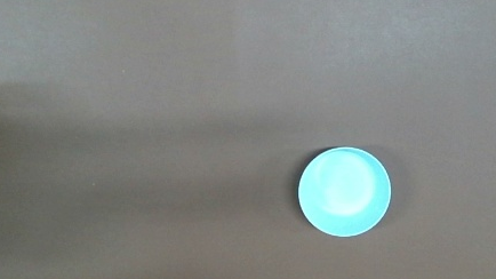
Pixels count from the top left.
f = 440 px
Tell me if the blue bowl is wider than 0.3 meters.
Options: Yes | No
No
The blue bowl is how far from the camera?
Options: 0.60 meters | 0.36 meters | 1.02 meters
0.60 meters
